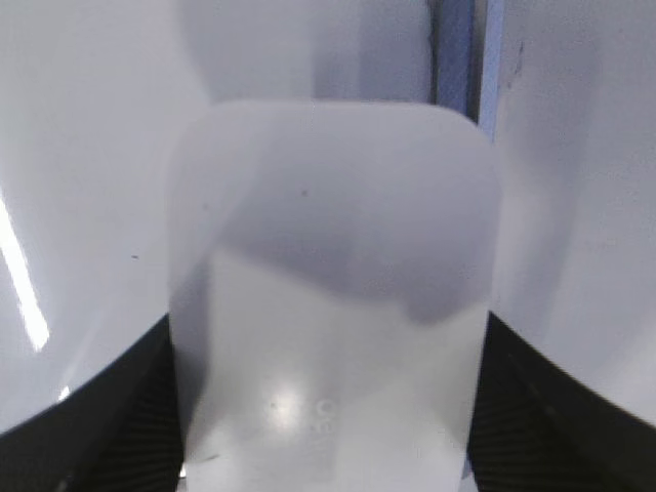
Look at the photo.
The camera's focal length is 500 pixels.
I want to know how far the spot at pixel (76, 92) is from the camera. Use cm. 13.8 centimetres
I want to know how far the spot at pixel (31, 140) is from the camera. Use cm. 14.4 centimetres
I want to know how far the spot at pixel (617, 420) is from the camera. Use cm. 7.3 centimetres
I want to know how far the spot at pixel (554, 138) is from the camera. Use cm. 15.3 centimetres
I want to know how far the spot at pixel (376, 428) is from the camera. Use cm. 10.7 centimetres
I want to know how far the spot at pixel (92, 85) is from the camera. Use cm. 13.8 centimetres
